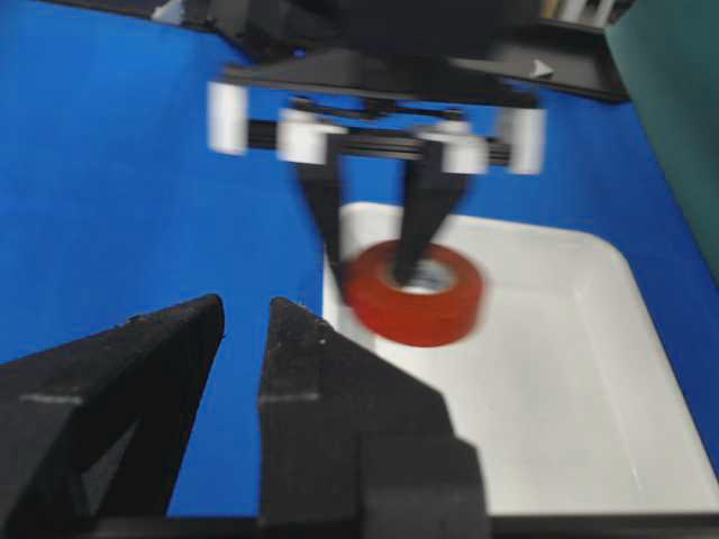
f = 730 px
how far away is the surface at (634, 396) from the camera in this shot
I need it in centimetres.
45.9 centimetres from the camera.
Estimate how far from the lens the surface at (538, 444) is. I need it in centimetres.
Somewhere near 43.6 centimetres.
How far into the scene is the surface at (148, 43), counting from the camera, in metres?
Roughly 0.700 metres.
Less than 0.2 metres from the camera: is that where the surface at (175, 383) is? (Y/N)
Y
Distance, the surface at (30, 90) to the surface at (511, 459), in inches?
Approximately 19.1 inches.
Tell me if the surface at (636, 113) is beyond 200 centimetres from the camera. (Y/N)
N
